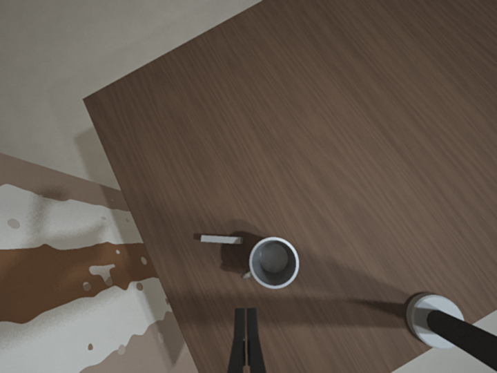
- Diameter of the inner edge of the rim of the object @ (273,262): 0.074 m
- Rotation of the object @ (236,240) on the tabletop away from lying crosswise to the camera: 3 degrees
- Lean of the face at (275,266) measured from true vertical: 90 degrees
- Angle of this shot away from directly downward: 13 degrees
